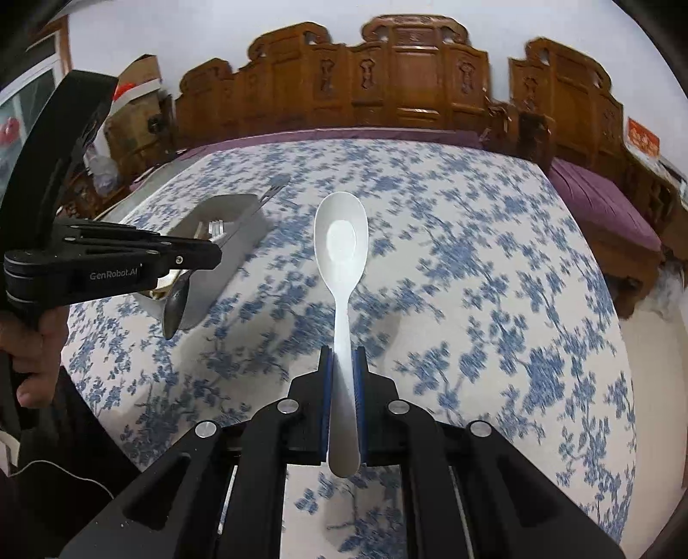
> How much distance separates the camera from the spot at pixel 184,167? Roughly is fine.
The camera sees the spot at pixel 184,167 at a depth of 770 millimetres.
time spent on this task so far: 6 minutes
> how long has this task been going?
it's been going for 6 minutes so far.
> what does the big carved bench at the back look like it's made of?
dark brown wood
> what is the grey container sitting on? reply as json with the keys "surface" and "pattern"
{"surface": "table covered with a cloth", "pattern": "blue flowers on white"}
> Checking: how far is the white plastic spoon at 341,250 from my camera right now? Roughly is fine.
From where the picture was taken, the white plastic spoon at 341,250 is about 151 millimetres away.
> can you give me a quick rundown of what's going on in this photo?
a black gripper is holding up a white spoon over a table with a patterned cloth. on the left there's another black gripper with a hand on it, next to a grey container with utensils in it. carved seats with purple cushions stand behind the table.
